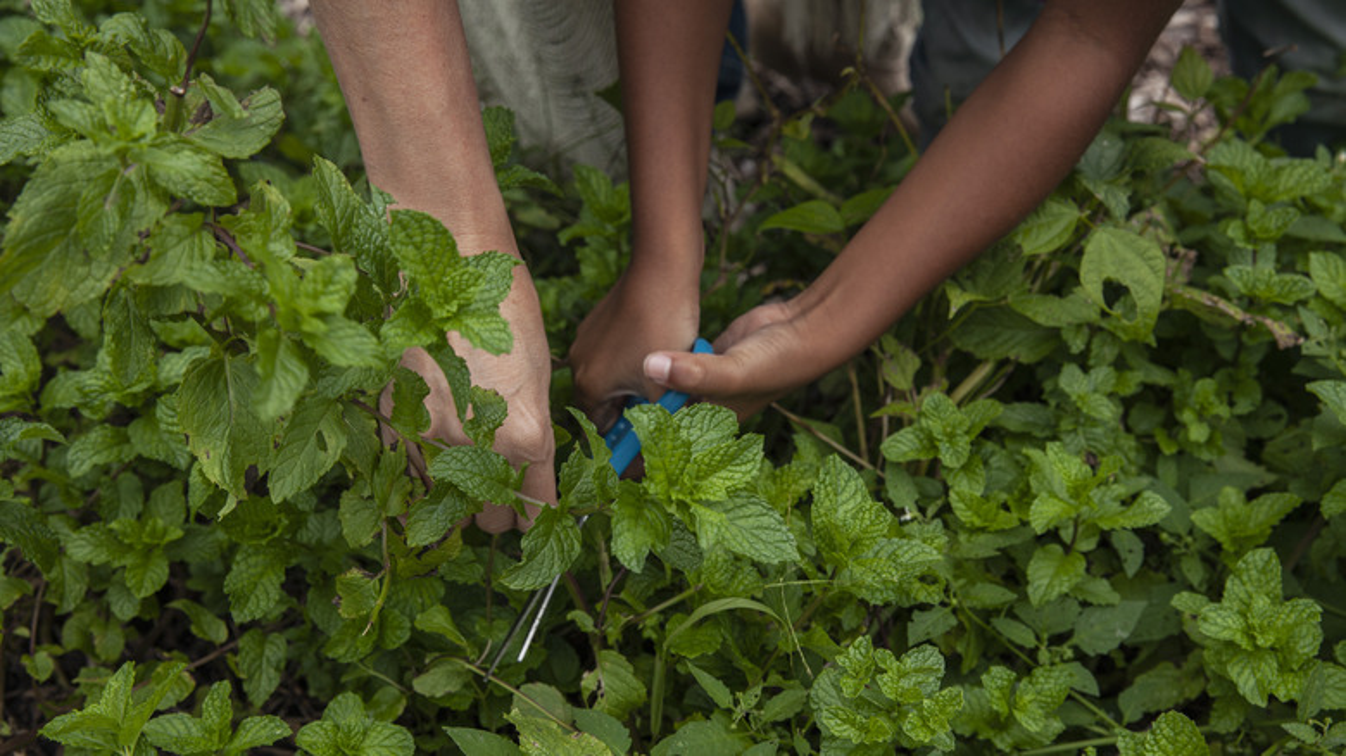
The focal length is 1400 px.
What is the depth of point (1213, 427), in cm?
76.1
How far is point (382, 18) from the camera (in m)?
0.58
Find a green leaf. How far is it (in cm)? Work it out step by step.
Location: (223, 420)
Edge pixels: (213, 358), (237, 497)
Apparent span = sqrt((237 - 213)**2 + (497 - 358)**2) = 141 px
Actual span ~ 5.3 cm
Distance from the camera = focal length * actual span / apparent span = 1400 * 5.3 / 141 = 52.6 cm
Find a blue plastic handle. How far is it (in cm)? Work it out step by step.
Location: (623, 425)
Edge pixels: (613, 468), (710, 342)
Apparent span = sqrt((710 - 613)**2 + (468 - 342)**2) = 159 px
Actual span ~ 7.7 cm
Distance from the camera = focal length * actual span / apparent span = 1400 * 7.7 / 159 = 67.8 cm
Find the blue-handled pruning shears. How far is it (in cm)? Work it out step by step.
Location: (622, 459)
Edge pixels: (487, 677), (698, 339)
Apparent span = sqrt((698 - 487)**2 + (677 - 339)**2) = 398 px
Actual span ~ 19.4 cm
Distance from the camera = focal length * actual span / apparent span = 1400 * 19.4 / 398 = 68.2 cm
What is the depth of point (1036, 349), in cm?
76.5
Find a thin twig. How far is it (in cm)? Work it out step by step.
Location: (515, 693)
Edge pixels: (452, 656), (578, 730)
Apparent span = sqrt((578 - 452)**2 + (730 - 656)**2) = 146 px
Actual span ~ 6.4 cm
Distance from the camera = focal length * actual span / apparent span = 1400 * 6.4 / 146 = 61.4 cm
